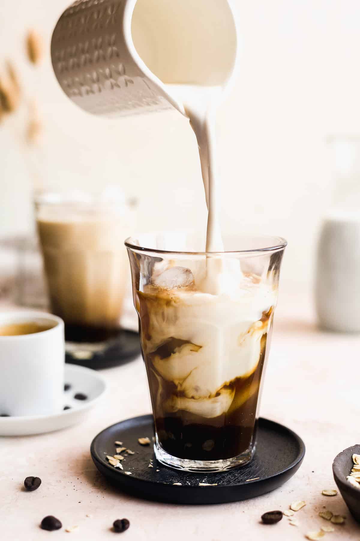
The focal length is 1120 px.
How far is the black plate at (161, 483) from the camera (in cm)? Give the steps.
Opposite edges: (90, 454), (303, 459)
Actual size ≈ 11.5 cm
Apparent size = sqrt((303 - 90)^2 + (459 - 454)^2) = 213 px
Depth = focal length * actual size / apparent size = 1120 * 11.5 / 213 = 60.5 cm
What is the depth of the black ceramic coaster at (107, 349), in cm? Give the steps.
Opposite edges: (65, 359), (140, 343)
Actual size ≈ 5.8 cm
Apparent size = sqrt((140 - 65)^2 + (359 - 343)^2) = 77 px
Depth = focal length * actual size / apparent size = 1120 * 5.8 / 77 = 84.4 cm
